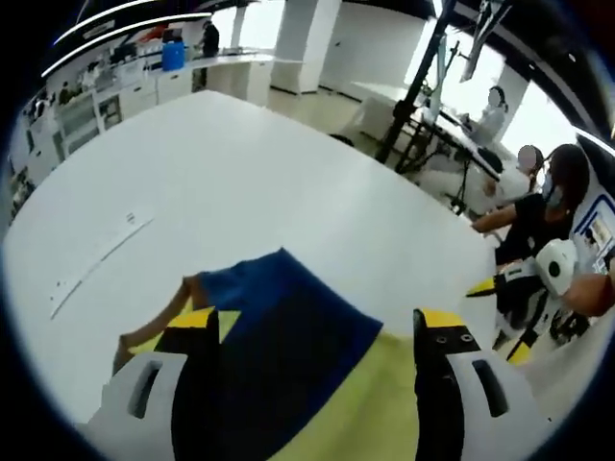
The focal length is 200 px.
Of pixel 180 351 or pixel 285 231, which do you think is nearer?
pixel 180 351

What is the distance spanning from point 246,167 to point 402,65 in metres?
4.282

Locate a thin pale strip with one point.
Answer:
(99,257)

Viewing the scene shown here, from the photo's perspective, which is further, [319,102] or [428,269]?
[319,102]

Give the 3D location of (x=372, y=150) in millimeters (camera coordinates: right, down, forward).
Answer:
(623, -834, 2067)

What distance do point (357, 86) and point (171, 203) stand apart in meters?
1.909

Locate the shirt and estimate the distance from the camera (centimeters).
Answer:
(287,355), 16.9 centimeters

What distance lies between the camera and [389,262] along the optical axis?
27.8 centimetres

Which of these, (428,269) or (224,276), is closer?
(224,276)

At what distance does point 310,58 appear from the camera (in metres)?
2.776

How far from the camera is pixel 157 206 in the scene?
0.249 metres

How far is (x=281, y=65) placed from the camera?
9.420 ft

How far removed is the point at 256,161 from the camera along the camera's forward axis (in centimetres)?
36.3

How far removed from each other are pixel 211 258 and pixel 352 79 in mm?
4637

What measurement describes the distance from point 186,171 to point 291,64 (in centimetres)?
374.1

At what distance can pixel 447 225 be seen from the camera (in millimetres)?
372

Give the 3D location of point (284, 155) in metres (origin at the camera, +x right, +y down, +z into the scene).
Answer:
(-0.062, -0.146, 0.396)

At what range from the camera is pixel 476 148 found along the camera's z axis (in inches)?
16.50

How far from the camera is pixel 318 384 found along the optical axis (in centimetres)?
15.5
